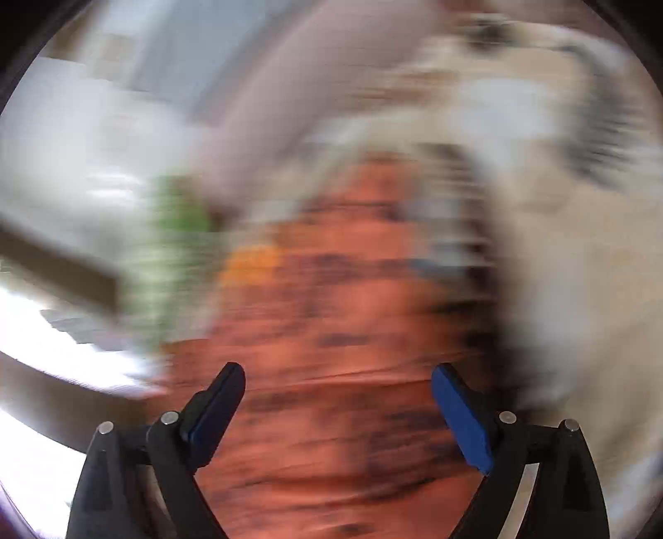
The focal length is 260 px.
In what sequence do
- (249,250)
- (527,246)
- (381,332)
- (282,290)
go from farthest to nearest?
(249,250)
(282,290)
(381,332)
(527,246)

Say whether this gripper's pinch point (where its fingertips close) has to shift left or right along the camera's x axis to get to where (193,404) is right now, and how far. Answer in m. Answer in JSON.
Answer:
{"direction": "left", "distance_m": 0.053}

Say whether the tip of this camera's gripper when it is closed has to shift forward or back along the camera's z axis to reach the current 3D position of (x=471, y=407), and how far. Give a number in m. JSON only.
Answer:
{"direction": "back", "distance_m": 0.055}

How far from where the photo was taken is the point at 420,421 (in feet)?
0.397

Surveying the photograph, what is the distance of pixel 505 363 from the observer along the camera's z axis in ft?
0.318

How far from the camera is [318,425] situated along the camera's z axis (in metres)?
0.167

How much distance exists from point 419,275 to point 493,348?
0.064 m

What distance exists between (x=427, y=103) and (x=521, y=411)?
25.8 cm

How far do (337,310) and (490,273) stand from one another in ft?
0.377

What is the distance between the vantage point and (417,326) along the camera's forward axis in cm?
14.3

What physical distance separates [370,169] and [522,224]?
15.5cm

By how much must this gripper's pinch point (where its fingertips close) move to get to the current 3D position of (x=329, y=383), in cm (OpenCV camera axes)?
(-0.6, 3.1, 4.7)

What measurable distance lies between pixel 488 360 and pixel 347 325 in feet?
0.334

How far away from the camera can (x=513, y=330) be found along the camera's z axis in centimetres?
9.8

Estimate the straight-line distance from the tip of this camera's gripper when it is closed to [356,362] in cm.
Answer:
4.0

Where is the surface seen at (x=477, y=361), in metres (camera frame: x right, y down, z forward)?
(0.070, 0.035, 0.109)

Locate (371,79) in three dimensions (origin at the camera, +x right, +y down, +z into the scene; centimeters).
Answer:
(5.3, -32.1, 28.8)

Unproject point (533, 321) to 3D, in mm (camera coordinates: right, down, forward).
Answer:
(88, 14, 90)

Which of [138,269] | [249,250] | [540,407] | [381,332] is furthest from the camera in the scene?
[138,269]

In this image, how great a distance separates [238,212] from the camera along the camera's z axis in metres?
0.510

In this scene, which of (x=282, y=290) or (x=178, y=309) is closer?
(x=282, y=290)

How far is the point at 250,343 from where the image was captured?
0.281 metres

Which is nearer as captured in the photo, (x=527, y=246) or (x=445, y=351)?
(x=527, y=246)

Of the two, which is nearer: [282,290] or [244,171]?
[282,290]

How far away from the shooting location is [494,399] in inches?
3.79

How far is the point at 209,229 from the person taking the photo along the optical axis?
21.98 inches

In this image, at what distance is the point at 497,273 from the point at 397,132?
0.574ft
